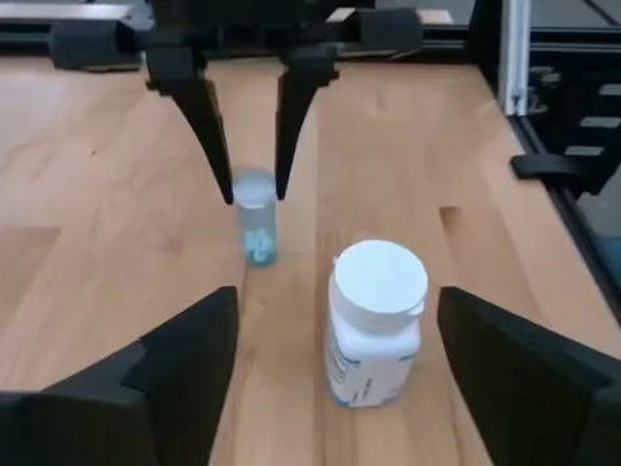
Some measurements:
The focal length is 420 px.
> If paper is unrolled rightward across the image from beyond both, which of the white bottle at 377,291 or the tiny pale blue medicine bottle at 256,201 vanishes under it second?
the white bottle
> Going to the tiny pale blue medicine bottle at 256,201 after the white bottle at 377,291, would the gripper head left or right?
left
